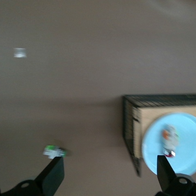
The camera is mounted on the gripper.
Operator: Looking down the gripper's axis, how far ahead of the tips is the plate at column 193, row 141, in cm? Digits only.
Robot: 26.5
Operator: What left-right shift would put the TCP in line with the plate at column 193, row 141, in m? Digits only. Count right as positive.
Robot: +0.209
